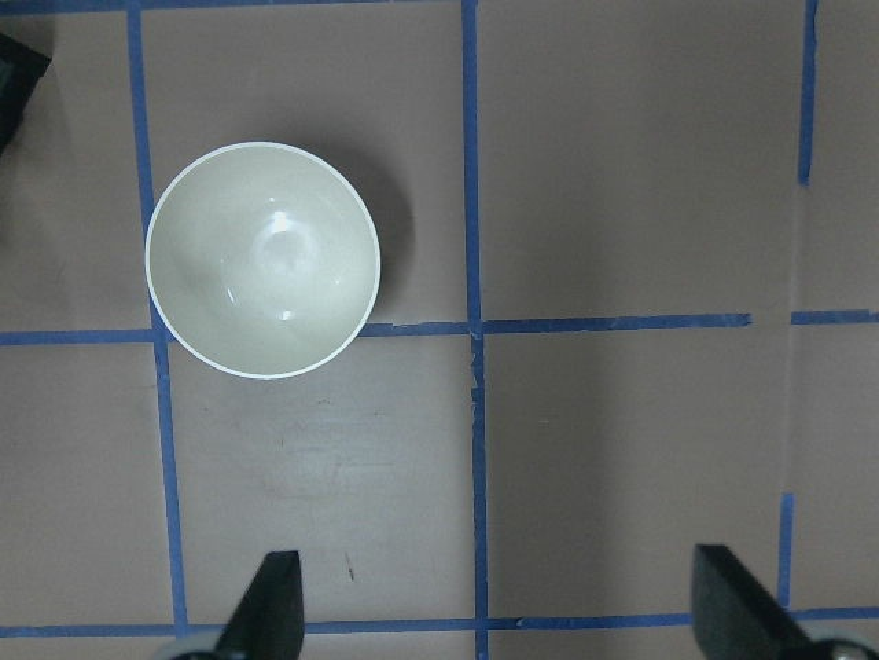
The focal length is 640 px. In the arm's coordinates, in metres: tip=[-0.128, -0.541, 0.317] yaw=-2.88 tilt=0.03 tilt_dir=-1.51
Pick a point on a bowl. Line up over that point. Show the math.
Bowl: pixel (264, 268)
Where the gripper would land: (460, 373)
Error right in the picture ≈ -0.146 m
Error up in the picture ≈ 0.082 m
Picture right, in the arm's axes = (cos(yaw), sin(yaw)) = (cos(-2.88), sin(-2.88)) = (-0.966, -0.259)
Picture up, in the arm's axes = (-sin(yaw), cos(yaw)) = (0.259, -0.966)
Move = error right * picture right + error up * picture up = -0.146 * (-0.966, -0.259) + 0.082 * (0.259, -0.966) = (0.162, -0.041) m
Goal = tip + move = (-0.128, -0.541) + (0.162, -0.041) = (0.034, -0.582) m
Distance to move = sqrt(0.162^2 + (-0.041)^2) = 0.167 m
Lined up to begin with (within 0.02 m)? 0.167 >= 0.02, so no
